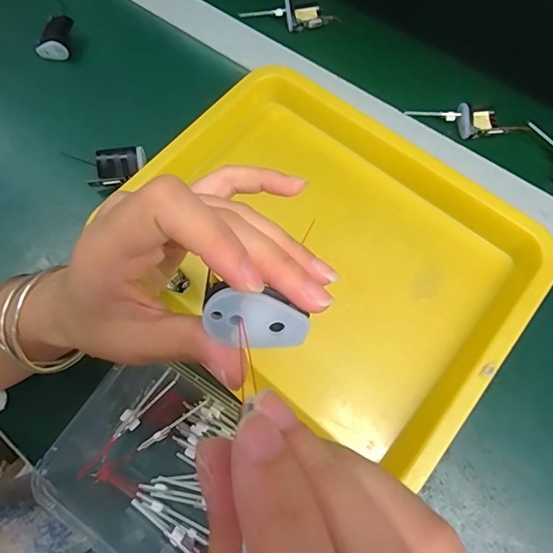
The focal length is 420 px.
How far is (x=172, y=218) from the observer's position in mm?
122

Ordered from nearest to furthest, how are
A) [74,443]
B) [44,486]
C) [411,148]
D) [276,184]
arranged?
[276,184] < [44,486] < [74,443] < [411,148]

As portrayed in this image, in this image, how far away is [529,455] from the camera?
1.047 feet

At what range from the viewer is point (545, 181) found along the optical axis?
0.395 metres

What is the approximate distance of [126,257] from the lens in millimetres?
137

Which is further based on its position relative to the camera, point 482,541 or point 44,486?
point 482,541

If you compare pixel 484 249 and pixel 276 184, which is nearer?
pixel 276 184

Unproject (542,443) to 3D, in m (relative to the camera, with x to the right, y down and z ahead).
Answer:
(0.201, 0.126, 0.321)

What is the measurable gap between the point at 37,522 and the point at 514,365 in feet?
1.200

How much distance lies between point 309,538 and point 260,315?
2.88 inches

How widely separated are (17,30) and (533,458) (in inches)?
25.70

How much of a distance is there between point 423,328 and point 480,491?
12.3 centimetres

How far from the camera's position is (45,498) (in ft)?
0.894

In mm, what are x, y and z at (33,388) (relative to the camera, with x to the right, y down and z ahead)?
(-188, 85, 338)

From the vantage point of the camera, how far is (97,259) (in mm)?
137

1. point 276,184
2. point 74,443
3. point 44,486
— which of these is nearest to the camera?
point 276,184

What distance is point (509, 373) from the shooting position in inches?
13.30

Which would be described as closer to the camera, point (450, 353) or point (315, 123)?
point (450, 353)

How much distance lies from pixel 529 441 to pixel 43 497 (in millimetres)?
339

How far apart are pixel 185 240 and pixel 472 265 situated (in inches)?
12.01

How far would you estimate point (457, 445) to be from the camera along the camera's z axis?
1.056ft

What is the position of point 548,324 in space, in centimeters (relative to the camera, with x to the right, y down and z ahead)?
(22.5, 3.9, 34.5)

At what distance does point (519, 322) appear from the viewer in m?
0.316
